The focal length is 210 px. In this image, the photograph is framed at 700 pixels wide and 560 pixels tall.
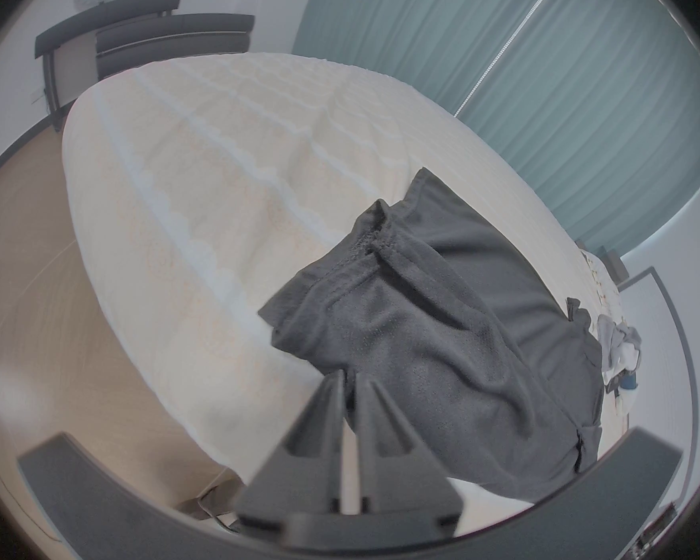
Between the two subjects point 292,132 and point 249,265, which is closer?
point 249,265

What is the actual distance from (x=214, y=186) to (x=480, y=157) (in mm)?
696

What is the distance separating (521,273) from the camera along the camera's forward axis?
233 millimetres

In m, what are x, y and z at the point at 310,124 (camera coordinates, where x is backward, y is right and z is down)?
(-0.202, -0.046, -0.182)

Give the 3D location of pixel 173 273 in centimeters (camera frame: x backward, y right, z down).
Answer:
(-9.2, -9.7, -0.2)

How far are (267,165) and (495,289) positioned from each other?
0.25 metres

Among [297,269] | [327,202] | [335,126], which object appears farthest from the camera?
[335,126]

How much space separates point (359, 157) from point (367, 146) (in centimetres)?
3.7

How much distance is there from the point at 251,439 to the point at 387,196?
21.1 centimetres

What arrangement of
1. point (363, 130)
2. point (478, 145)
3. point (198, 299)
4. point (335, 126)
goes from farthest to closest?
1. point (478, 145)
2. point (363, 130)
3. point (335, 126)
4. point (198, 299)

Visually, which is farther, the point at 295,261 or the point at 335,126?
the point at 335,126

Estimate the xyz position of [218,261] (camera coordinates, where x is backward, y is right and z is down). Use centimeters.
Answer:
(-10.5, -7.5, -1.0)

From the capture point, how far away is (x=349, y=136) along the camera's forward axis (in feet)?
0.75

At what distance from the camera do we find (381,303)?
132mm

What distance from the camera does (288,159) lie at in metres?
0.16

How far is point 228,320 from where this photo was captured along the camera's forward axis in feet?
0.31

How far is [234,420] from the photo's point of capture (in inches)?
2.99

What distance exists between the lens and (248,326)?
0.10 meters

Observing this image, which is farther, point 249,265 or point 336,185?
point 336,185

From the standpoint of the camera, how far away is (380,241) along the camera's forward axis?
0.14 m

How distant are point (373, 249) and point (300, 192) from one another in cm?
7.3

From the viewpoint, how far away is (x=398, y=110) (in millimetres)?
389

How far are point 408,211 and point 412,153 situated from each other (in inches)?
6.60
